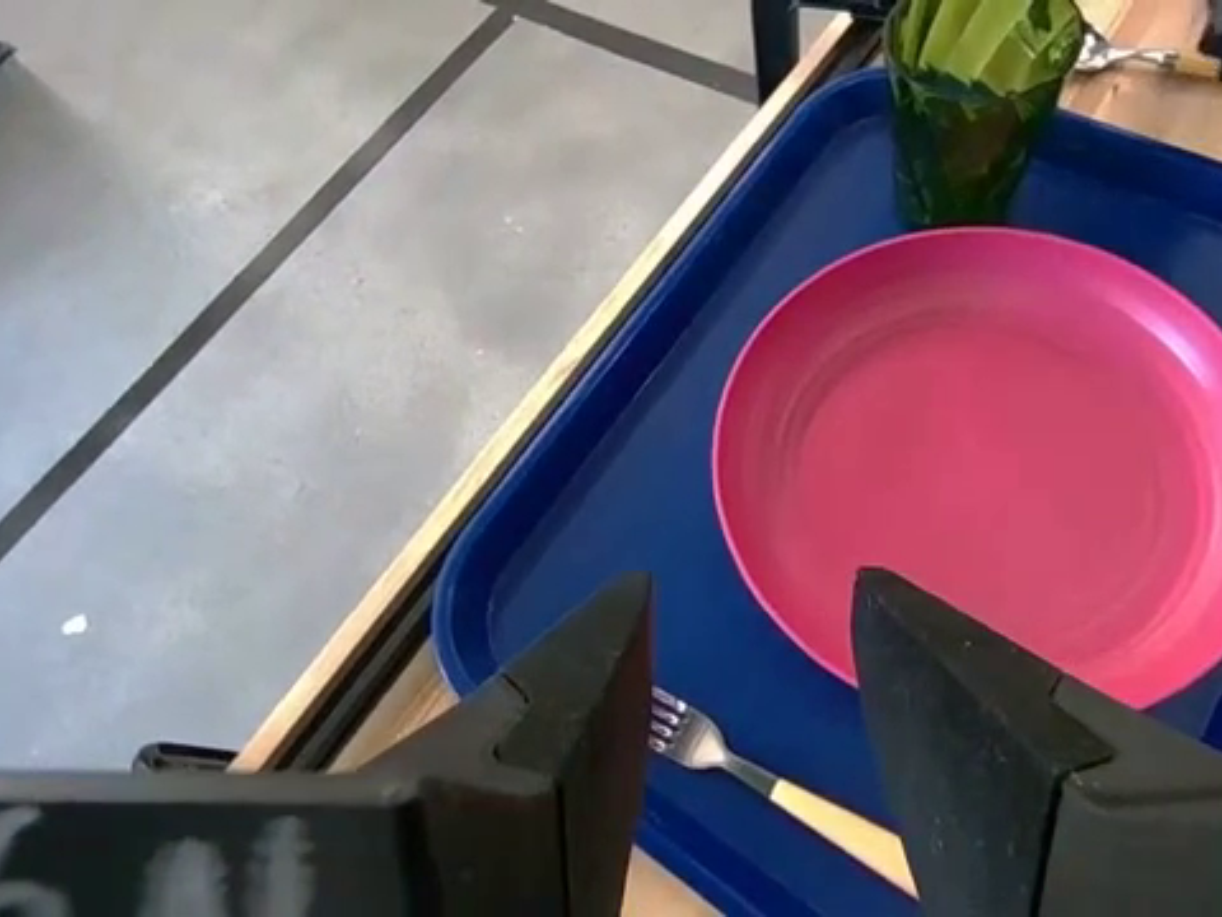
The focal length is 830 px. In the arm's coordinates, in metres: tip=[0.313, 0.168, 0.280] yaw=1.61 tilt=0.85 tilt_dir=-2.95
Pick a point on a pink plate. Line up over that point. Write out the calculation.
Pink plate: at (1001, 434)
Spot straight below the gripper: (830, 811)
Error right in the picture ~ 0.099 m
Error up in the picture ~ 0.172 m
Picture right, in the arm's axes = (cos(yaw), sin(yaw)) = (cos(1.61), sin(1.61)) = (-0.039, 0.999)
Picture up, in the arm's axes = (-sin(yaw), cos(yaw)) = (-0.999, -0.039)
Move = error right * picture right + error up * picture up = 0.099 * (-0.039, 0.999) + 0.172 * (-0.999, -0.039) = (-0.176, 0.092) m
Target = tip + move = (0.313, 0.168) + (-0.176, 0.092) = (0.137, 0.260) m
Length of the move = sqrt((-0.176)**2 + 0.092**2) = 0.199 m
Lined up before moving (within 0.02 m)? 0.199 >= 0.02, so no
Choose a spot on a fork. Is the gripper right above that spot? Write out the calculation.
Fork: at (686, 737)
Spot straight below the gripper: (830, 811)
Error right in the picture ~ -0.063 m
Error up in the picture ~ 0.033 m
Picture right, in the arm's axes = (cos(yaw), sin(yaw)) = (cos(1.61), sin(1.61)) = (-0.039, 0.999)
Picture up, in the arm's axes = (-sin(yaw), cos(yaw)) = (-0.999, -0.039)
Move = error right * picture right + error up * picture up = -0.063 * (-0.039, 0.999) + 0.033 * (-0.999, -0.039) = (-0.031, -0.064) m
Target = tip + move = (0.313, 0.168) + (-0.031, -0.064) = (0.282, 0.104) m
Length of the move = sqrt((-0.031)**2 + (-0.064)**2) = 0.071 m
Lined up (within 0.02 m)? 0.071 >= 0.02, so no
